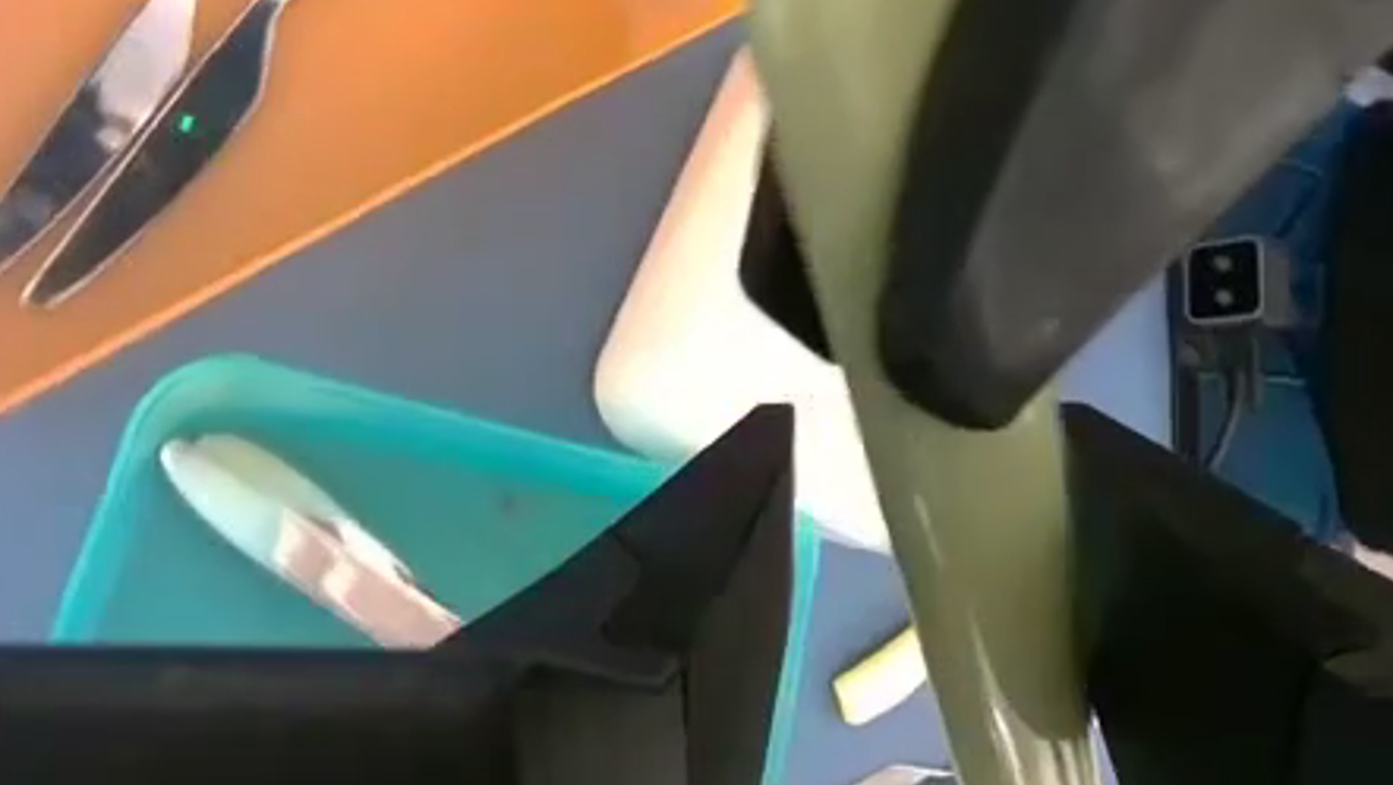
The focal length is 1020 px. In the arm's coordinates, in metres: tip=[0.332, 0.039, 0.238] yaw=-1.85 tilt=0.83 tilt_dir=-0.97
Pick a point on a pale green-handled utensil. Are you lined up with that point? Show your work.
Pale green-handled utensil: pixel (890, 64)
Spot straight below the gripper: (399, 499)
Gap right in the image: about -0.031 m (measured parallel to the ground, though from here the point appears right of the landing spot)
Gap up in the image: about 0.021 m
Image right, in the arm's axes = (cos(yaw), sin(yaw)) = (cos(-1.85), sin(-1.85)) = (-0.276, -0.961)
Image up, in the arm's axes = (-sin(yaw), cos(yaw)) = (0.961, -0.276)
Move = gap right * image right + gap up * image up = -0.031 * (-0.276, -0.961) + 0.021 * (0.961, -0.276) = (0.029, 0.024) m
Target = tip + move = (0.332, 0.039) + (0.029, 0.024) = (0.361, 0.063) m
Length of the move = sqrt(0.029^2 + 0.024^2) = 0.038 m
Lined up (within 0.02 m)? 0.038 >= 0.02, so no
